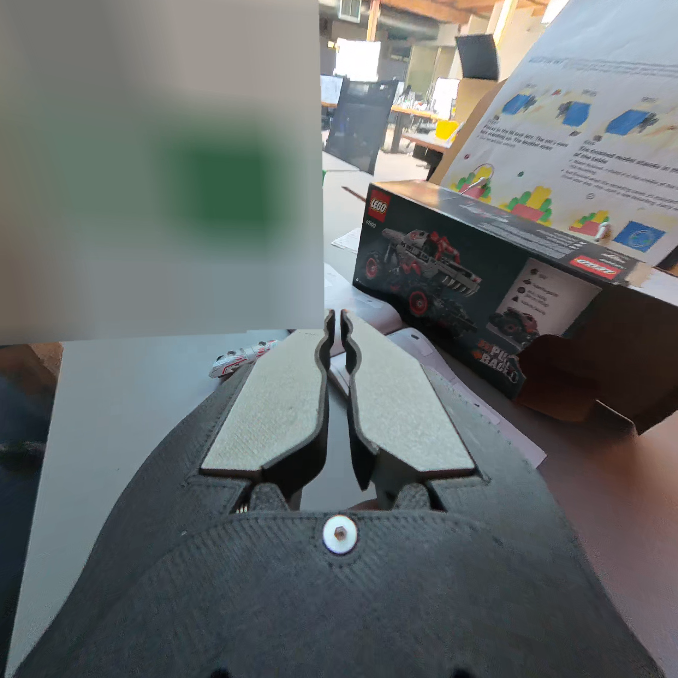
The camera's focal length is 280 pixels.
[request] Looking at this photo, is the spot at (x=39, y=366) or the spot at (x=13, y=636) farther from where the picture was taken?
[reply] the spot at (x=39, y=366)
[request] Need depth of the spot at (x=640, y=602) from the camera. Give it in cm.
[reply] 18.4 cm
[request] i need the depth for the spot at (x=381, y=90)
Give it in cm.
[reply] 141.6 cm
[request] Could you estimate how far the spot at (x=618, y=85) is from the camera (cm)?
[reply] 31.5 cm
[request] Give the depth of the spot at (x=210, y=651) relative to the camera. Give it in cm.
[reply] 3.8 cm
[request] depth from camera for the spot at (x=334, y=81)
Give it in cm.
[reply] 301.0 cm
